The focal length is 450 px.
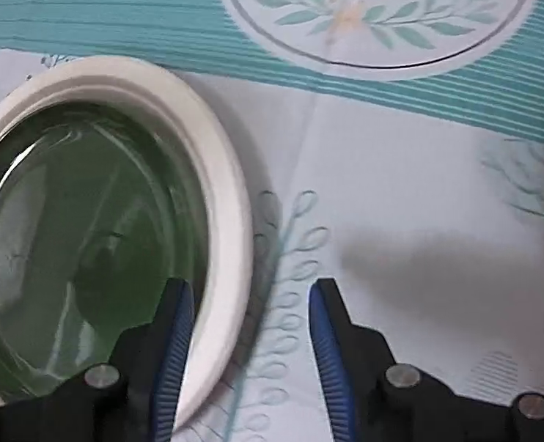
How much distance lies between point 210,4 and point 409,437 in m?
0.246

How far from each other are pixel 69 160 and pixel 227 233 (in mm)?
112

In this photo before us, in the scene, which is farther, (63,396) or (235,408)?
(235,408)

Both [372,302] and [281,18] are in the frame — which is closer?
[372,302]

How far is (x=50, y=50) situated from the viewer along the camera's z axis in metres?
0.271

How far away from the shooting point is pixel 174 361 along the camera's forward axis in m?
0.093

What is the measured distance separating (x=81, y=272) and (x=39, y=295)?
0.035 metres

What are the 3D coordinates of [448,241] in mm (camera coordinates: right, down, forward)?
(77, 10, 187)

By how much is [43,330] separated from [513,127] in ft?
0.877

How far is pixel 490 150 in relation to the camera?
188 mm

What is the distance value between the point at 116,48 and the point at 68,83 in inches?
1.56

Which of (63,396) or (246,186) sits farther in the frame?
(246,186)

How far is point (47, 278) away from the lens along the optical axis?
23.1cm

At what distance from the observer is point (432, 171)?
0.636ft

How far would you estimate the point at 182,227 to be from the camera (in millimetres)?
209

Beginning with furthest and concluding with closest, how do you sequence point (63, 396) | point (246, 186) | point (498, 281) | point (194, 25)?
point (194, 25) → point (246, 186) → point (498, 281) → point (63, 396)

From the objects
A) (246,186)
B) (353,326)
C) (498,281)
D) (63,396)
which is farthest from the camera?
(246,186)

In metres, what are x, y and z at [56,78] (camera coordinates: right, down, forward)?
(-0.129, -0.083, 0.237)

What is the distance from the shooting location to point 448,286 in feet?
0.603

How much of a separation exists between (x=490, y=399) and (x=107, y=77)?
0.826ft

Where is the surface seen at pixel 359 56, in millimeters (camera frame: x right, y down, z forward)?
(45, -82, 212)

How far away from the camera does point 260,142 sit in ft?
0.713

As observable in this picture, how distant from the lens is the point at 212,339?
187mm
